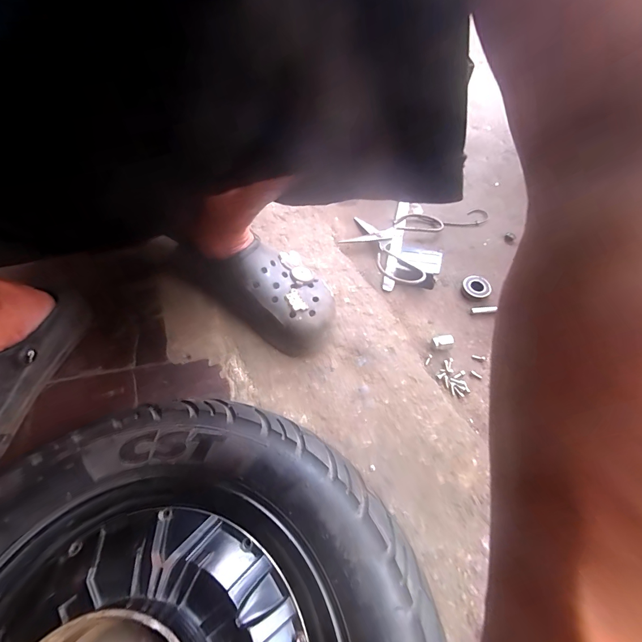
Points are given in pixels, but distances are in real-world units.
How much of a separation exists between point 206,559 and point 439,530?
0.220 meters

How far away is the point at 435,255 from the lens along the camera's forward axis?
0.534 meters

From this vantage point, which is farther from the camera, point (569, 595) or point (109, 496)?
point (109, 496)

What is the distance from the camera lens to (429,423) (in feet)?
1.277

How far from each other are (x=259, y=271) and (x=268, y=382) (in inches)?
5.14

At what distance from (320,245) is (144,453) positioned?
1.253ft

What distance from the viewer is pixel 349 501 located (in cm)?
25.0

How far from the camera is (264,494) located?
256 mm

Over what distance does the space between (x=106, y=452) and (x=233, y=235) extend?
0.232 metres

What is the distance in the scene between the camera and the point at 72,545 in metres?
0.254

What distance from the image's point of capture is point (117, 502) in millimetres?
270

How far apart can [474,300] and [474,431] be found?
212mm

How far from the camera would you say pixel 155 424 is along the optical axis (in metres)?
0.283

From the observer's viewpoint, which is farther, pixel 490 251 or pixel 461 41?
pixel 490 251

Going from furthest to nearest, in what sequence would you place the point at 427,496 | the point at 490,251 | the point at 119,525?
the point at 490,251
the point at 427,496
the point at 119,525

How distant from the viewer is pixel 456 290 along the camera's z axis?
537mm

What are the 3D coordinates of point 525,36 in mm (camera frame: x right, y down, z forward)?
(62, -86, 103)

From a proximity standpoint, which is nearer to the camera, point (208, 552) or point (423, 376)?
point (208, 552)

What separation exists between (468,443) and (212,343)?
0.322m

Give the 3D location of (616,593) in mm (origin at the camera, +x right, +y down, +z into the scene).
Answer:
(72, 67, 83)

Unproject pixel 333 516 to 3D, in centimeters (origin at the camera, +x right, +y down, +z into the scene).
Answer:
(0.9, 14.1, 24.4)

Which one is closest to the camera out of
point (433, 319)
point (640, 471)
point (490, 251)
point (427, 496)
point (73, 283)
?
point (640, 471)

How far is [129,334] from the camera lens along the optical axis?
1.395 ft
